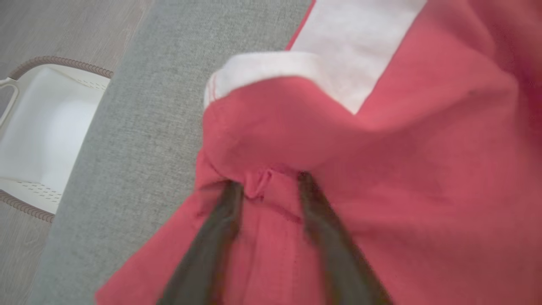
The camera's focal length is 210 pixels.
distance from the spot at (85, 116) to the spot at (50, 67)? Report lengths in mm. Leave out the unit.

95

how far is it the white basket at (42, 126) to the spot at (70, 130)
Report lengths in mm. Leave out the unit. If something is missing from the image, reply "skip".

49

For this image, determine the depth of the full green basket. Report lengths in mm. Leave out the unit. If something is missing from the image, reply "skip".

skip

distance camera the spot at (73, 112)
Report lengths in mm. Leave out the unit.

370

